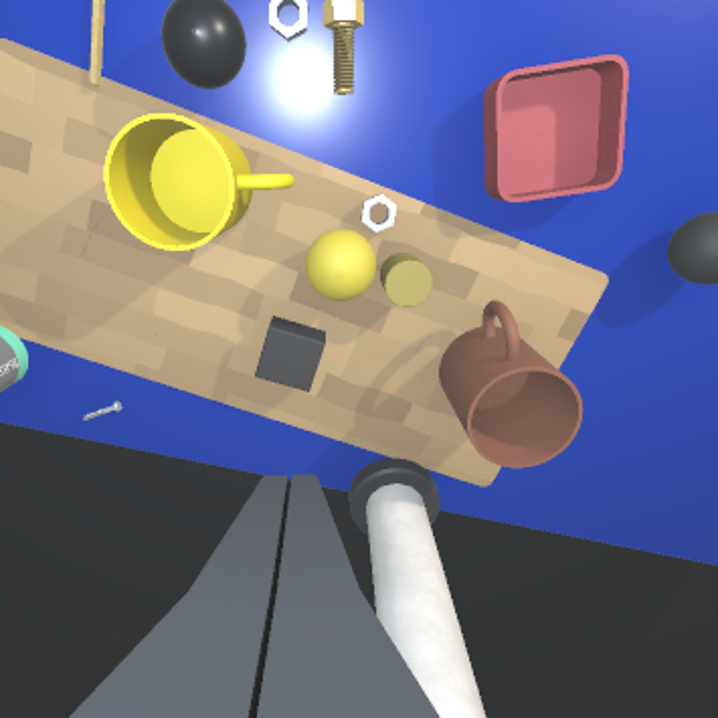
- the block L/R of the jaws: left
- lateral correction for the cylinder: right
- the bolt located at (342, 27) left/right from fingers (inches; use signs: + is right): 0.7
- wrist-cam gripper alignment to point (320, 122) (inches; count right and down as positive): (0.1, -3.9)
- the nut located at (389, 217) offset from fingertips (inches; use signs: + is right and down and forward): (2.3, -1.1, 12.1)
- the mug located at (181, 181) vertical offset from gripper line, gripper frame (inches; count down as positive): -2.2
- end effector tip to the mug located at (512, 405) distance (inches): 14.9
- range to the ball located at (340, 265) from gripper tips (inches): 10.4
